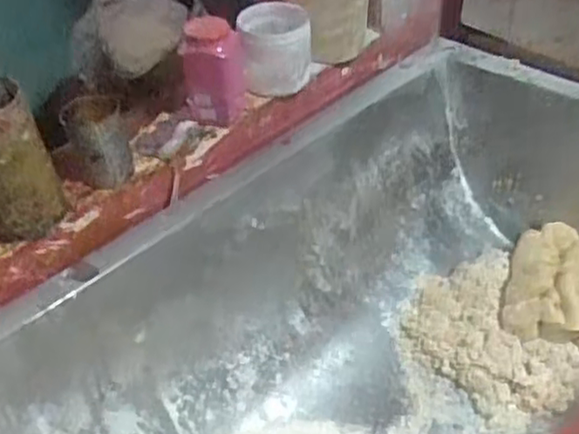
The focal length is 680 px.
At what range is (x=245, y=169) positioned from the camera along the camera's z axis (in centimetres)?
103.5

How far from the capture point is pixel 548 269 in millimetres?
1144

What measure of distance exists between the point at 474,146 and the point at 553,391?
0.477 m

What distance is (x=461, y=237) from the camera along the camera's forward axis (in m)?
1.294

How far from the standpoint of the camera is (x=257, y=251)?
3.468 ft

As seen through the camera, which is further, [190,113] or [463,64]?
[463,64]

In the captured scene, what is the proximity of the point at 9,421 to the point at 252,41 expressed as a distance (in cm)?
62.2

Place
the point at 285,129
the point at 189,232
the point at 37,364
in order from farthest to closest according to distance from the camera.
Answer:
the point at 285,129 → the point at 189,232 → the point at 37,364

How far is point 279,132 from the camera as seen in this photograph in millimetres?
1072

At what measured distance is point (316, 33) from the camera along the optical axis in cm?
113.1

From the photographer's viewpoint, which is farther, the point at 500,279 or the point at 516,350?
the point at 500,279

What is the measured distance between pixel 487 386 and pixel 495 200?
391 millimetres

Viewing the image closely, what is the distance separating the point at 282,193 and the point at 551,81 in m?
0.493

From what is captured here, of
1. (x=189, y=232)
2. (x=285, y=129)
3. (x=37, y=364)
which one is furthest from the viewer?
(x=285, y=129)

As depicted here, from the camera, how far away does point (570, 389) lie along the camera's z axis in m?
1.032

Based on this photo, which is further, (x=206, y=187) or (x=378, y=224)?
(x=378, y=224)

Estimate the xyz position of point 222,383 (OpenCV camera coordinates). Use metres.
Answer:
(-0.104, 0.259, 1.041)

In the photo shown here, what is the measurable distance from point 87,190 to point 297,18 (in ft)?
1.405

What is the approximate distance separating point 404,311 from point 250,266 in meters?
0.316

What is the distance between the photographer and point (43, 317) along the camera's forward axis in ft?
2.740

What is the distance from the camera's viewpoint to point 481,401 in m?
1.068

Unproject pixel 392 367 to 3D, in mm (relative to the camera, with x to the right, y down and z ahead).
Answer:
(176, 256, 1142)

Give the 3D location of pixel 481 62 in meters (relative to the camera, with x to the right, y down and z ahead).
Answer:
(0.338, -0.271, 1.215)
